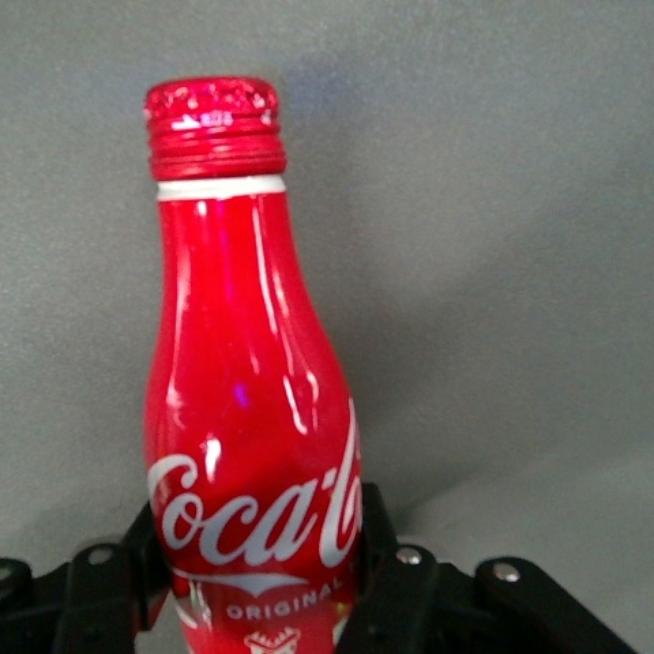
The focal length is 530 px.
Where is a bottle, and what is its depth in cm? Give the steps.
Pixel: (251, 435)
Edge pixels: (153, 365), (338, 365)
Apparent size = 338 - 153 = 185 px
Actual size ~ 3.6 cm
Distance = focal length * actual size / apparent size = 530 * 3.6 / 185 = 10.3 cm
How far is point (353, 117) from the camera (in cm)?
13.4
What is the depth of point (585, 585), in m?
0.174
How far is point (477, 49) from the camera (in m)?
0.130
